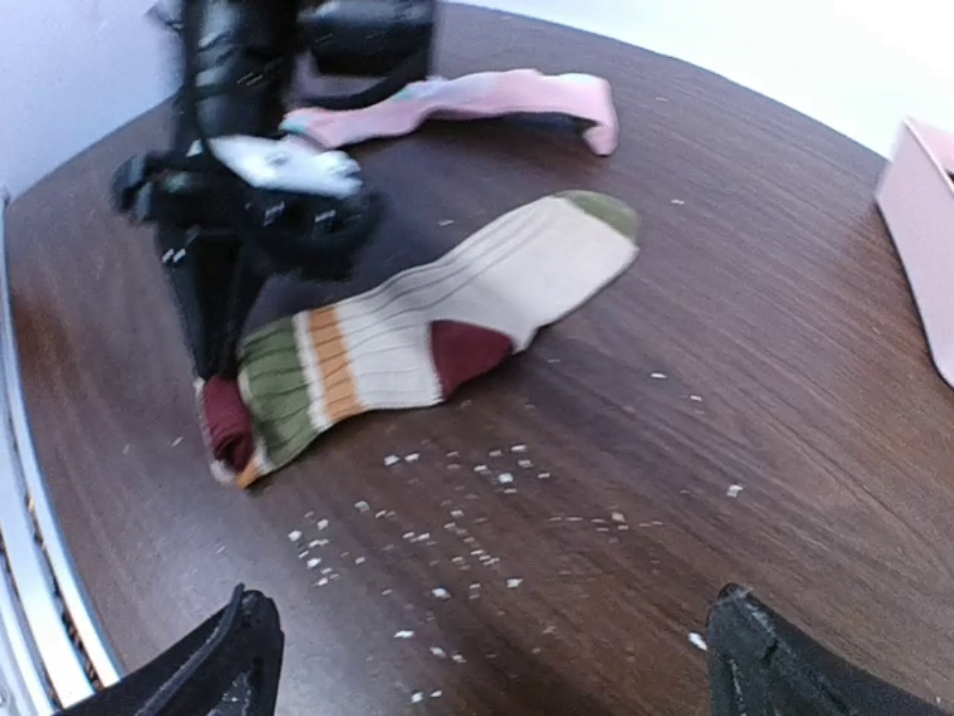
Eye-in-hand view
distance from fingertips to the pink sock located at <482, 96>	377 mm
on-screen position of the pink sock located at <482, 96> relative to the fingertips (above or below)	above
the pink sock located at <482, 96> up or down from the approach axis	up
